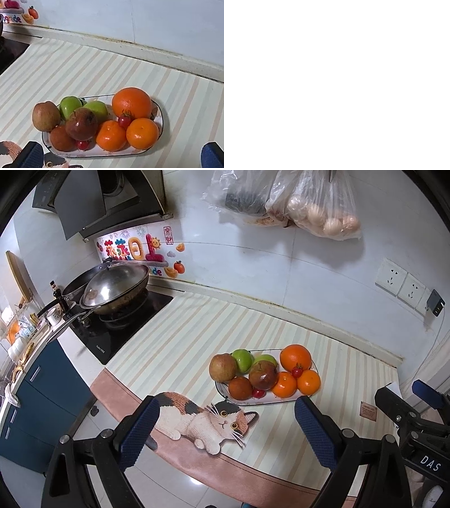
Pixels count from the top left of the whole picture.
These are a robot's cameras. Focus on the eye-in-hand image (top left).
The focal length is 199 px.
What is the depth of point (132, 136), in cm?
37.1
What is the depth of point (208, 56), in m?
0.48
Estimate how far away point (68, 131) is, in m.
0.38
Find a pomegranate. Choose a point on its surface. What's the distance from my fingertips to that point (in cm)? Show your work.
Where the fingertips would meet: at (123, 142), depth ≈ 12.9 cm
Pomegranate: at (82, 124), depth ≈ 36.6 cm
Forward = object depth − fingertip depth = 36.6 − 12.9 = 23.7 cm
Right of the fingertips ≈ -7.5 cm
Down from the fingertips ≈ 3.3 cm
Total distance = √(forward² + right² + down²) = √(23.7² + (-7.5)² + 3.3²) = 25.1 cm
